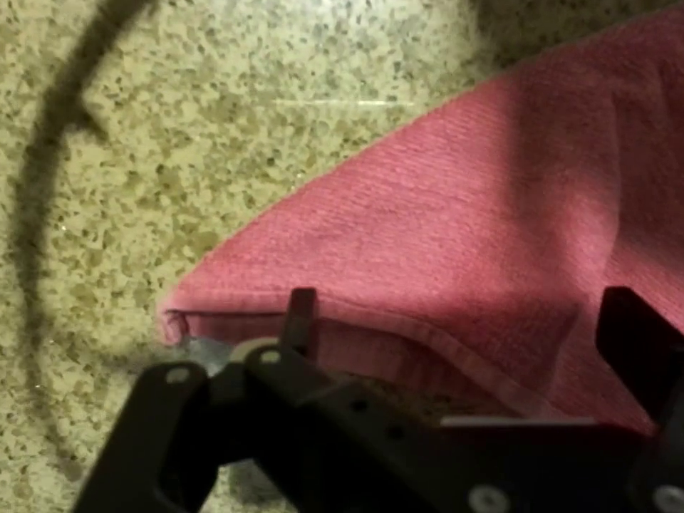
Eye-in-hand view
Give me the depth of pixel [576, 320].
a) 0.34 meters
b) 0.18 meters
b
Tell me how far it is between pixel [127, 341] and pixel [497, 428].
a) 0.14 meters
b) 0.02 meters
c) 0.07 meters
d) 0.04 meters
a
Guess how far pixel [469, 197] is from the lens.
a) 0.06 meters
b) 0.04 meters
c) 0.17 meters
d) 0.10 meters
c
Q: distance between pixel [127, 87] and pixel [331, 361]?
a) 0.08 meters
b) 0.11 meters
b
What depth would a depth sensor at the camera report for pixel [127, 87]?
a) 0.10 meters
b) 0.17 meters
b
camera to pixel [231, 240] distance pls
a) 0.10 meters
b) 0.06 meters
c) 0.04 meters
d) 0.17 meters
d
